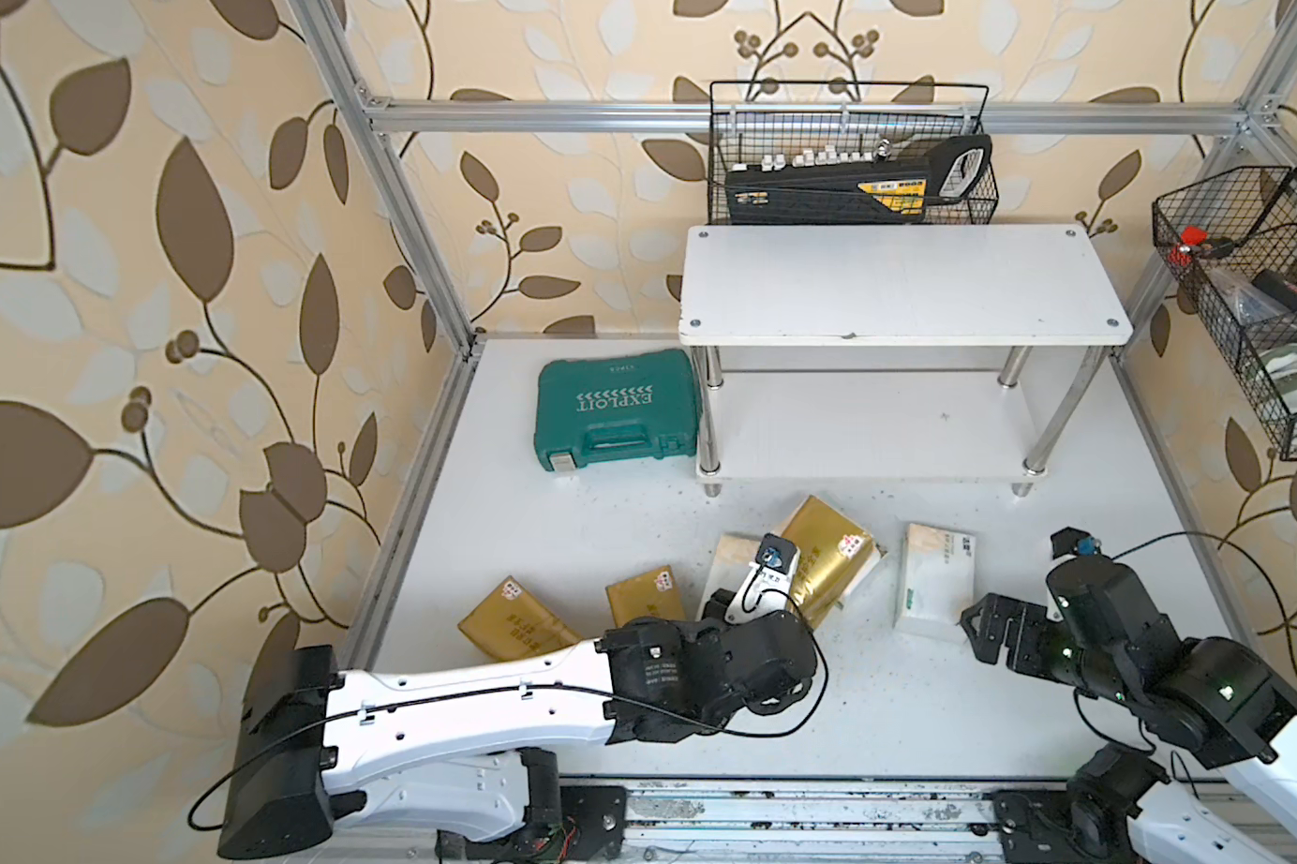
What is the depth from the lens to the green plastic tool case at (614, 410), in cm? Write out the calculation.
Edge pixels: (609, 356), (619, 463)
Actual size ≈ 18.0 cm
Size in the image = √((619 - 609)² + (463 - 356)²) = 107 px
Focal length ≈ 690 px
Distance = focal length × actual size / size in the image = 690 × 18.0 / 107 = 116.1 cm
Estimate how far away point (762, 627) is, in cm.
53.0
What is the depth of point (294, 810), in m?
0.40
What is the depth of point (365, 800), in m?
0.49
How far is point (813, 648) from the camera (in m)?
0.56
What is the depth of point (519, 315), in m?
1.24
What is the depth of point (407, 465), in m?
1.12
